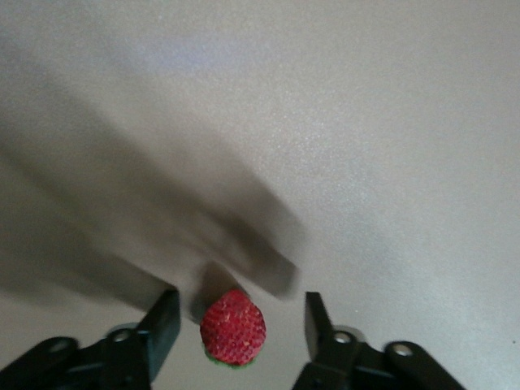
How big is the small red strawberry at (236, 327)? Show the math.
Physical span ~ 2.9 cm
Opposite edges: (210, 354), (257, 307)
Span in the image = sqrt((257 - 210)**2 + (354 - 307)**2) = 66 px
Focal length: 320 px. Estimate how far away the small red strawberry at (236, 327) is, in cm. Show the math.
Depth = focal length * physical span / span in the image = 320 * 2.9 / 66 = 14.1 cm
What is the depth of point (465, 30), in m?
0.125
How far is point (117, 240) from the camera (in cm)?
13.2
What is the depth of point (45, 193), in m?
0.119
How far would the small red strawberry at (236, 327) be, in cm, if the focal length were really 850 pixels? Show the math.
Depth = focal length * physical span / span in the image = 850 * 2.9 / 66 = 37.3 cm
